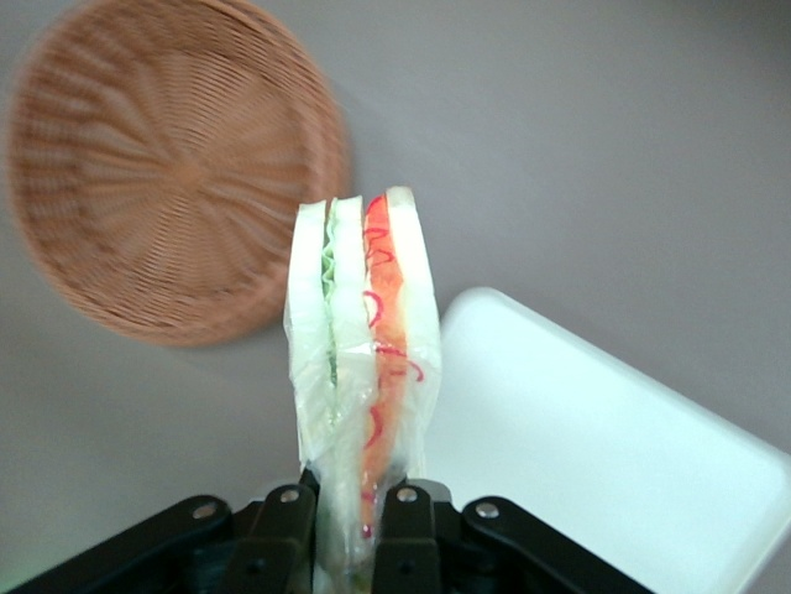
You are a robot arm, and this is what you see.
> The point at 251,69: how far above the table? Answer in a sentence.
Measured up from the table, the point at 251,69 is at 1.5cm.
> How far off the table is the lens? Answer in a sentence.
The camera is 44.8cm above the table.
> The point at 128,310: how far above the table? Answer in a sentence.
The point at 128,310 is 3.7cm above the table.
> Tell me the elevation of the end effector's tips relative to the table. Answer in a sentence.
The fingertips are 29.1cm off the table.
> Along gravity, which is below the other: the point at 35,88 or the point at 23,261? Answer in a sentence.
The one that's lower is the point at 23,261.
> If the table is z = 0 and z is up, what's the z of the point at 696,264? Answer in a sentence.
The point at 696,264 is 0.0cm above the table.
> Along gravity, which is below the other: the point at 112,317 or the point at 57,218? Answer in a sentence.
The one that's lower is the point at 57,218.
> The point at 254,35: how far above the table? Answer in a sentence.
Relative to the table, the height of the point at 254,35 is 5.1cm.
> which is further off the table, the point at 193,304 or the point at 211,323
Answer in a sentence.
Of the point at 193,304 and the point at 211,323, the point at 211,323 is higher.
